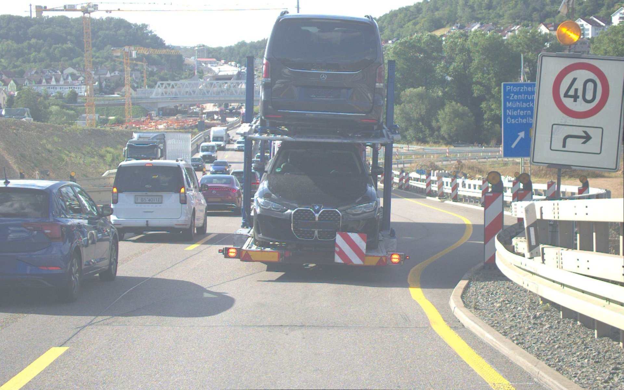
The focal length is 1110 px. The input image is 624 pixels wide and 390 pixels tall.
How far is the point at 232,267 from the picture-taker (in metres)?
18.4

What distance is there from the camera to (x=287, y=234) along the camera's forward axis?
1554cm

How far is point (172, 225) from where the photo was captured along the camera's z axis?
78.9 ft

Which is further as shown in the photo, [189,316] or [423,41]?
[423,41]

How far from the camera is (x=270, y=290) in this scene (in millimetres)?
15018

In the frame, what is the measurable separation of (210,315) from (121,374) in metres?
3.69

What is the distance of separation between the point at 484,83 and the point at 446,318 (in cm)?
524

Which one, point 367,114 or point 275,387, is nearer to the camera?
point 275,387

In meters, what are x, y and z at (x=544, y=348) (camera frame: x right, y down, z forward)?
(2.04, 1.36, 9.68)

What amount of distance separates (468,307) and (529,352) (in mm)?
2891

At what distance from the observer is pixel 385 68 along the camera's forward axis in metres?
15.8

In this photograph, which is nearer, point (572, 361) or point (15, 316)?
point (572, 361)

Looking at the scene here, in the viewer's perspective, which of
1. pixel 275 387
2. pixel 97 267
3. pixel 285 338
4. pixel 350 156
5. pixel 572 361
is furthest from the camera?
pixel 350 156

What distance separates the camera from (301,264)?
15217 mm

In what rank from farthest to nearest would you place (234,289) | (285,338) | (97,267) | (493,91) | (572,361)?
(493,91), (234,289), (97,267), (285,338), (572,361)

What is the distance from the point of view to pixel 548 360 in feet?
30.0

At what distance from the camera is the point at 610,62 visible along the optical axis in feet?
51.4

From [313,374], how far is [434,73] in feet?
27.0

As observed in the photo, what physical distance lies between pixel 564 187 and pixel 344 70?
2131 cm

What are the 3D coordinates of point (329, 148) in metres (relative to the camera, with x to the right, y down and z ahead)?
(0.29, -0.62, 16.35)

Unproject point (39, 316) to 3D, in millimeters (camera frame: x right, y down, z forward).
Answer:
(-2949, 1358, 12158)

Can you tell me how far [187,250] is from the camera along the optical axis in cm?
2231

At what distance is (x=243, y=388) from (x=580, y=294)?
115 inches
